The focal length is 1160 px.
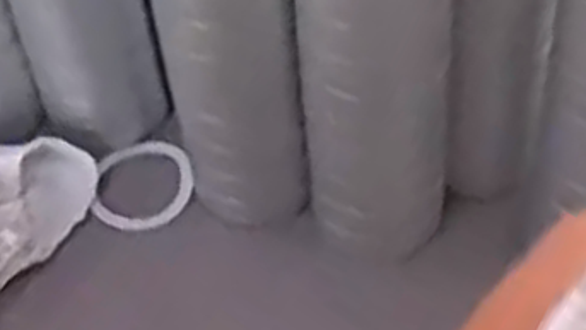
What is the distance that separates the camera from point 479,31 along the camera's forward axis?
1.637ft

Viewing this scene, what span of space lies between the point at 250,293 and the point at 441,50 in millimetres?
152

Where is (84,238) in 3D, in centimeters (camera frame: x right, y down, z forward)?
(-10.1, 3.6, 57.9)

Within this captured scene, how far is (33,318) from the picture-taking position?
1.799 ft

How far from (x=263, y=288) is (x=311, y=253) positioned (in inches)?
1.12

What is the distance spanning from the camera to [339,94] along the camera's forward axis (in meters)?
0.49

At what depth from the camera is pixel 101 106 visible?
0.59 meters

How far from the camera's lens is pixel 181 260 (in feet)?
1.86

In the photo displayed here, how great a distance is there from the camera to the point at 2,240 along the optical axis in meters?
0.56

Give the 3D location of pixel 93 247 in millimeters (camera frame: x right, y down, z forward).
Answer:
(-97, 40, 577)

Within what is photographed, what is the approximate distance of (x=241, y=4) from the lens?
48.2 centimetres

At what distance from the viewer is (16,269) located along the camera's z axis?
1.843 feet

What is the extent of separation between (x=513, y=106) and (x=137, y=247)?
0.20 meters

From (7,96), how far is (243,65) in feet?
0.53

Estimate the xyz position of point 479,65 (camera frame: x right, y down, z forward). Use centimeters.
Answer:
(8.3, -4.4, 50.9)

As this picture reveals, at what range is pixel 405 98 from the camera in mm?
493

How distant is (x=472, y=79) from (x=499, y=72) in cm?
1.3

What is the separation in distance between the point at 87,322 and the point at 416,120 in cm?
17.9
